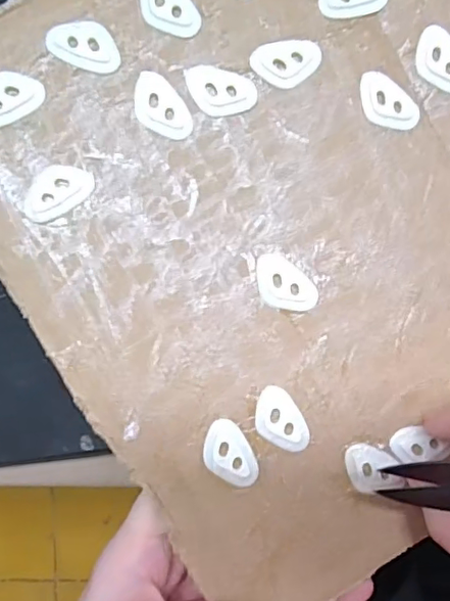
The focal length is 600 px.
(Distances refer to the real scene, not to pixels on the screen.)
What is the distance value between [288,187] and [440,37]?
0.081 metres

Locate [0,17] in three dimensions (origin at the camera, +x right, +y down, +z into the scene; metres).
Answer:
(-0.079, -0.099, 0.223)

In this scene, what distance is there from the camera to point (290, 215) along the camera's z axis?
226 mm

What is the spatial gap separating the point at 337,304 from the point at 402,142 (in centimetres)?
6.7

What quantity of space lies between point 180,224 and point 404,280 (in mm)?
88

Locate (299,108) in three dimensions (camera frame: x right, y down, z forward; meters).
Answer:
(0.028, -0.071, 0.228)

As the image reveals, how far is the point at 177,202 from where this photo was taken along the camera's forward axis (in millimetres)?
224

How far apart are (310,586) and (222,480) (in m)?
0.053

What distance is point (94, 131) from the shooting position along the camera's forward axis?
0.223 meters

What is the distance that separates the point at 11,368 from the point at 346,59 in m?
0.184

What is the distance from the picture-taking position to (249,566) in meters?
0.214

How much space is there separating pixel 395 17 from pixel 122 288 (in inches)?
5.69

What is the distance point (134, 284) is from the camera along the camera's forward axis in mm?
220

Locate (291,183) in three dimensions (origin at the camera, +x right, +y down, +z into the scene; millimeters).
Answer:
(25, -43, 227)

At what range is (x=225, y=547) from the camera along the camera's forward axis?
8.41 inches

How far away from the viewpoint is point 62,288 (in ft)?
0.716

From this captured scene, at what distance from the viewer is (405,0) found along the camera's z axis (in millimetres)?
231

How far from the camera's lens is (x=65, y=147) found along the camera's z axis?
0.727 ft
